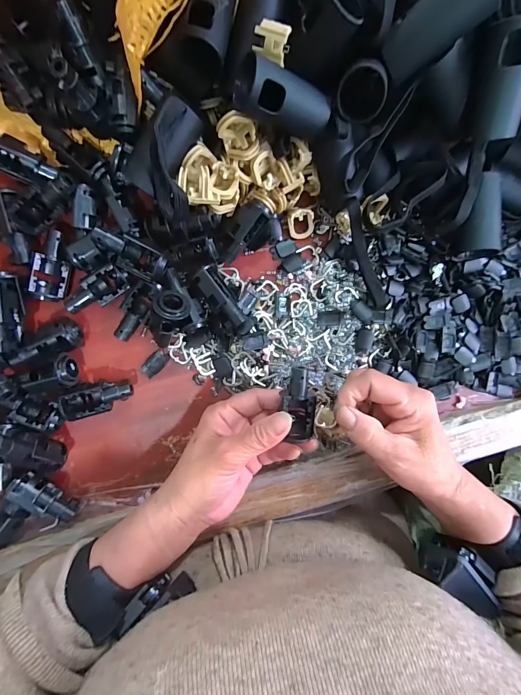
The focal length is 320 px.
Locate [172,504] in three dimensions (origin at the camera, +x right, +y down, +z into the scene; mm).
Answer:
(-60, 107, 216)

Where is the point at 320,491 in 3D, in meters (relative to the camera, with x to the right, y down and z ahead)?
(0.054, 0.129, 0.287)

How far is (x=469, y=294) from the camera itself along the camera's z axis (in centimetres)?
28.3

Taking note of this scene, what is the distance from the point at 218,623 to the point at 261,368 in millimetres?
170

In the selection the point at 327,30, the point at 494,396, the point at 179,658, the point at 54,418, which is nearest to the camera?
the point at 179,658

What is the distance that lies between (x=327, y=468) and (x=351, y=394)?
0.102m

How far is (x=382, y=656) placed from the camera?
0.153 m

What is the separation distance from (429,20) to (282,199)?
131 mm

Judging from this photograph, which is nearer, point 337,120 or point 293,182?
point 337,120

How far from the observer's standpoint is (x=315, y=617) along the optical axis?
0.551 feet

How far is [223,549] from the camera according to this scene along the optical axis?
0.250 meters

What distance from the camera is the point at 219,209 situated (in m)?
0.246

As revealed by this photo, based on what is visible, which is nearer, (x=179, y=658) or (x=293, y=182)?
(x=179, y=658)

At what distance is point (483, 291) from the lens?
0.913 ft

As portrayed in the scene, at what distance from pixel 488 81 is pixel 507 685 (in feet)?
1.119

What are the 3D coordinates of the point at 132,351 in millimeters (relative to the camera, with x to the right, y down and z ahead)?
(-109, 4, 273)

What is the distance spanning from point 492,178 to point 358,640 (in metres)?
0.323

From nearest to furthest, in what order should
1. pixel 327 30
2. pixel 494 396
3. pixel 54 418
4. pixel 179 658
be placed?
1. pixel 179 658
2. pixel 327 30
3. pixel 54 418
4. pixel 494 396

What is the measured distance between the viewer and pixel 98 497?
281 mm

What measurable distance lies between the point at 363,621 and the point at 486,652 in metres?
0.067

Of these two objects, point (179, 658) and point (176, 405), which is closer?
point (179, 658)

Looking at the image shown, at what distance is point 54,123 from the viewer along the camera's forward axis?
241 millimetres

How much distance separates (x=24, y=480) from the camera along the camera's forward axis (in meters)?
0.253
